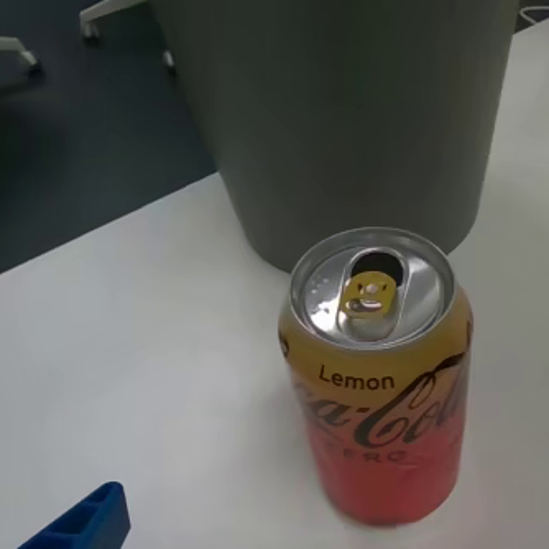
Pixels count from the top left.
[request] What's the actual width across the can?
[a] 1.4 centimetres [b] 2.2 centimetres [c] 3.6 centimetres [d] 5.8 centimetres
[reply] d
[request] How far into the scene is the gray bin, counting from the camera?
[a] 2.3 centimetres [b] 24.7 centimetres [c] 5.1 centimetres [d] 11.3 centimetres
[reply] b
